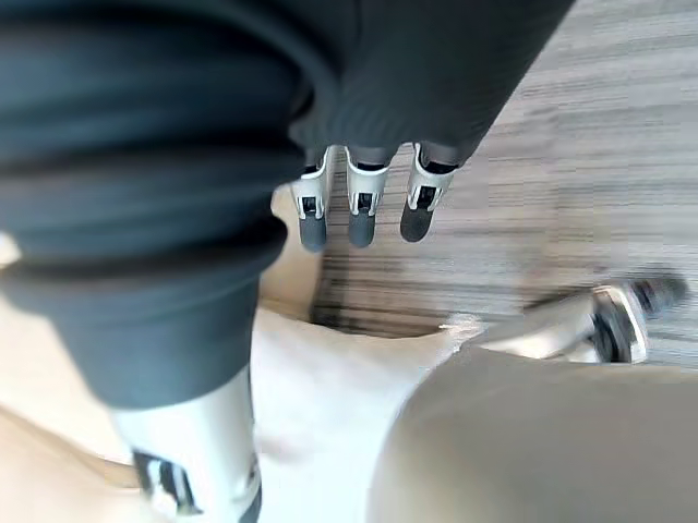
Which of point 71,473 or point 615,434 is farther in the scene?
point 71,473

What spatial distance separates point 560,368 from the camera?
0.18 metres

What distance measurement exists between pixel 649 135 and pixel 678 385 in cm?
53.3

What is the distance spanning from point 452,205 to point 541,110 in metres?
0.21

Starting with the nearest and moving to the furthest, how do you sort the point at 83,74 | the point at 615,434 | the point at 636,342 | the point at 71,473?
the point at 83,74
the point at 615,434
the point at 71,473
the point at 636,342

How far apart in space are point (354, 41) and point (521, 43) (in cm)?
3.6

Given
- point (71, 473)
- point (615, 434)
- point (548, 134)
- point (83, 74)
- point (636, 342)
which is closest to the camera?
point (83, 74)

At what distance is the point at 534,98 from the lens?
0.56 meters

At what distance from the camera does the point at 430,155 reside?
11.7cm

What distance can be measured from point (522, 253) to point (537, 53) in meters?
0.54

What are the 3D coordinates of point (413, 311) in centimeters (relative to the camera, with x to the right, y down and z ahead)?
(13.5, 6.6, 60.6)

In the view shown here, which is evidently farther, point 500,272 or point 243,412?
point 500,272

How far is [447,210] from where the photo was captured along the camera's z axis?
60.2cm

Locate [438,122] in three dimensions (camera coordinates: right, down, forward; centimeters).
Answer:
(2.3, -3.6, 7.6)

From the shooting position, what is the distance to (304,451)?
35.1cm

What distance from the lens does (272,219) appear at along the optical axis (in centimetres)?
6.3

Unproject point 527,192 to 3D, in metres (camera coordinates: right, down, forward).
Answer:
(0.311, -0.139, 0.549)

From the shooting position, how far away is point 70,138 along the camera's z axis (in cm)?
3.9

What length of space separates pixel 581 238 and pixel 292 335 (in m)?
0.46

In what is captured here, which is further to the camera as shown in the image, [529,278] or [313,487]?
[529,278]

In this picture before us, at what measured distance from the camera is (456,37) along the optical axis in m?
0.06

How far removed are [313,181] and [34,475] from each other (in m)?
0.48

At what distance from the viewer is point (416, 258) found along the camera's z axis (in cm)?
61.5
